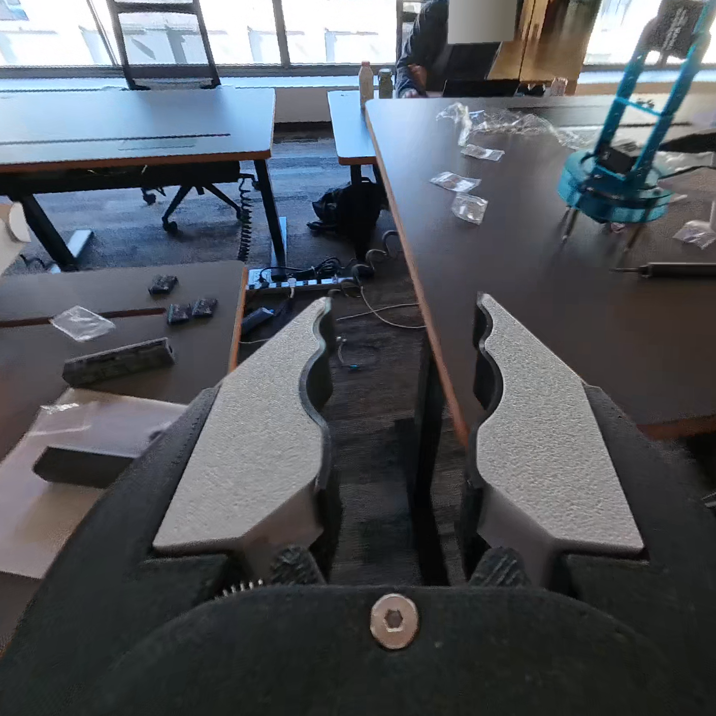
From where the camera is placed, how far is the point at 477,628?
0.164 ft

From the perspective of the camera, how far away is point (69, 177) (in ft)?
5.292

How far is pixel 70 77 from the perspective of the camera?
3209mm

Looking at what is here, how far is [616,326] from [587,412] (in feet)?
1.147

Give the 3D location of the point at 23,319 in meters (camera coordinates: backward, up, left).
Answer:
(-0.940, 0.088, 0.681)

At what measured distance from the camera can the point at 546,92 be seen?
1891 mm

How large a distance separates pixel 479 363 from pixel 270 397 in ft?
0.170

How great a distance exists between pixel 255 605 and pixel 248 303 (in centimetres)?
202.1

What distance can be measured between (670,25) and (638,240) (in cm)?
21.5

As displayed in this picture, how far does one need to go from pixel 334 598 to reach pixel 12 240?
114.8 centimetres

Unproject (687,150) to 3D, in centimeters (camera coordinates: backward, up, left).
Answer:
(-27.3, 15.9, -25.1)

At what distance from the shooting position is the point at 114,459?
66.2 cm

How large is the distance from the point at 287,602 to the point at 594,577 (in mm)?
42

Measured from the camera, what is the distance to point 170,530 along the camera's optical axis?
7.0 cm

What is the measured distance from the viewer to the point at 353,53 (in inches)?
124.73

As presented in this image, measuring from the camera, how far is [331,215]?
2221 millimetres

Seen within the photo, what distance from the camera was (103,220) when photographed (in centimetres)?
250.8

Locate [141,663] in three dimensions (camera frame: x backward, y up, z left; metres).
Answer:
(-0.053, -0.035, 0.024)
